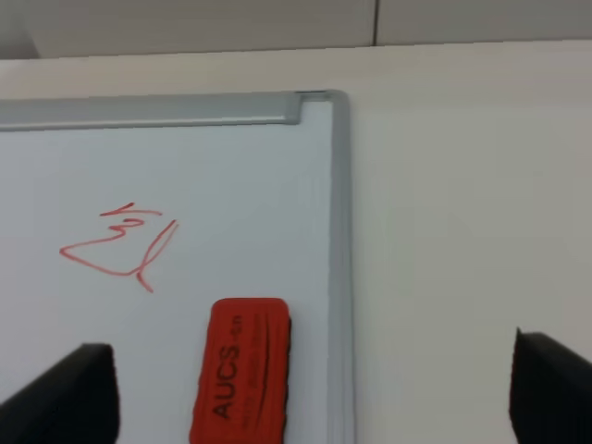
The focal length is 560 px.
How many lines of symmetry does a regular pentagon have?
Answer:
A regular pentagon has five lines of symmetry.
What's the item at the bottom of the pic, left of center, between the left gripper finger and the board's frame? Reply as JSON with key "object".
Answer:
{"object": "whiteboard eraser"}
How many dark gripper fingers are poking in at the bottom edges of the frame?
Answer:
There are two, one at each bottom corner.
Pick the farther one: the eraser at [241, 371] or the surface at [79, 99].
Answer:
the surface at [79, 99]
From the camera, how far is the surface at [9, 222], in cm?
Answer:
50.9 centimetres
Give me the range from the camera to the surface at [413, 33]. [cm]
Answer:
64.8 centimetres
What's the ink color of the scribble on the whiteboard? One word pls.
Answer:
Red
